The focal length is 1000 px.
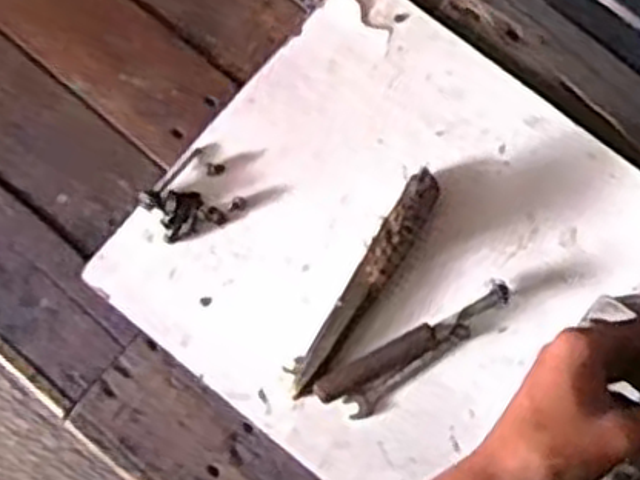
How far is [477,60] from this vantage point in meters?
0.868

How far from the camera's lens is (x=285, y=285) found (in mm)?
820

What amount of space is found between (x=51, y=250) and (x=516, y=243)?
1.249ft

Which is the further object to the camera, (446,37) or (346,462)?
(446,37)

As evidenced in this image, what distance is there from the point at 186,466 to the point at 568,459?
1.367ft

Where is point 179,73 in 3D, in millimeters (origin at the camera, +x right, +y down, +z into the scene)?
(-120, -143, 900)

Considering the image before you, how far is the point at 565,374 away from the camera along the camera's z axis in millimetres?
461

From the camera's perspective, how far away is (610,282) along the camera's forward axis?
2.570 feet

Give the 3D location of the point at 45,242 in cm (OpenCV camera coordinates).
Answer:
(-22.5, 0.3, 85.2)

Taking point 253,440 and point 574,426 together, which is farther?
point 253,440

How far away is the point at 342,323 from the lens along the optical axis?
786mm

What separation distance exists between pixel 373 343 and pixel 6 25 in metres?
0.460

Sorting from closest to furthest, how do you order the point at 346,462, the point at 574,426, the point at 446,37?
the point at 574,426
the point at 346,462
the point at 446,37

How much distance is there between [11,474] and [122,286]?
2.452 ft

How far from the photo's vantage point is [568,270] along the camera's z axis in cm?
79.5

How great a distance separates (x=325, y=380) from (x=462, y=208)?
178 millimetres

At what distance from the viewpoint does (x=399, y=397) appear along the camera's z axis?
2.572 ft

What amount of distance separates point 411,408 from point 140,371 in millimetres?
220

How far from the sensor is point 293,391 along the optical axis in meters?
0.793

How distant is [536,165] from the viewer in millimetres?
830

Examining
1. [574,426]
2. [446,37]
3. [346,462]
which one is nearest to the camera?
[574,426]

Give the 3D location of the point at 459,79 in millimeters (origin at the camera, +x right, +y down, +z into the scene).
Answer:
(119, -135, 857)

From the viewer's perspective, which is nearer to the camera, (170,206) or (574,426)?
(574,426)
